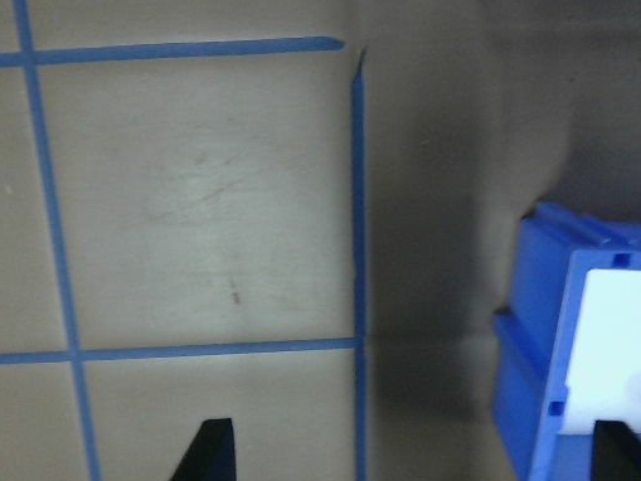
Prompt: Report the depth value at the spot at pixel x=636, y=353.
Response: 45.2 cm

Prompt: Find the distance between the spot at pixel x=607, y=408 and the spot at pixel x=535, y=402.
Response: 12.9 cm

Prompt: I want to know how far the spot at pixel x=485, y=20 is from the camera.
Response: 41.6 cm

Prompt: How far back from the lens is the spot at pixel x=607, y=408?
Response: 46.6 cm

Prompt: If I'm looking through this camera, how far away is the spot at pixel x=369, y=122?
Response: 44.0 cm

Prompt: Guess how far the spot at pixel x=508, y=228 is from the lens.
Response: 45.7 cm

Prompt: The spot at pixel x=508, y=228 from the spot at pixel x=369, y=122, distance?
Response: 13.9 cm

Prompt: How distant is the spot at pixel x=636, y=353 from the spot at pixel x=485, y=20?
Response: 28.5 cm

